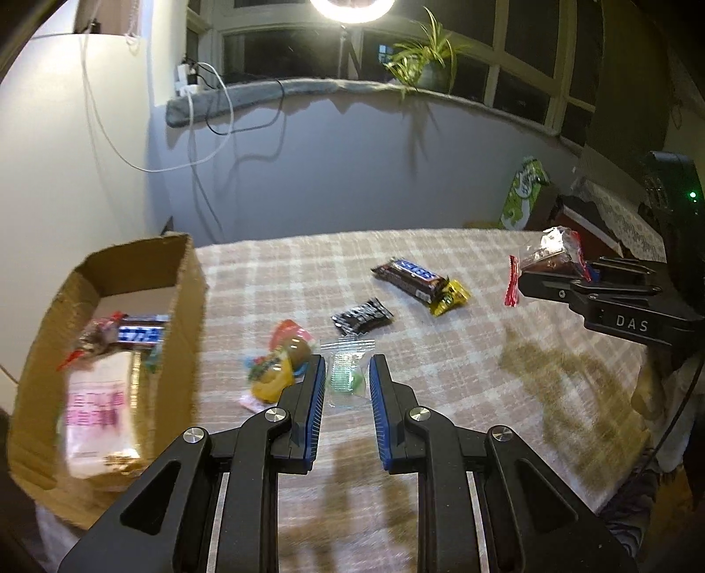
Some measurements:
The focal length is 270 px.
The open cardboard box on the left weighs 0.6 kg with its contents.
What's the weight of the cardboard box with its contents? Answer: 0.6 kg
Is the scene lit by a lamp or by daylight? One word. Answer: Lamp
Work out how far the black packet @ x=361, y=315 is from the camera's viewpoint. [millimetres] Tell me briefly. Answer: 237 millimeters or so.
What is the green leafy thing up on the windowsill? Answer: It's a potted plant with long, thin leaves.
Tell me which of the yellow packet @ x=451, y=297 and the open cardboard box @ x=190, y=300 is more distant from the lens. Tell me briefly. Answer: The yellow packet, by depth.
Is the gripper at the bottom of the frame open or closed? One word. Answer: Open
What's the distance to the green carton @ x=524, y=194 from the camera position in millimetres? Tell me briefly. Answer: Estimated at 759 millimeters.
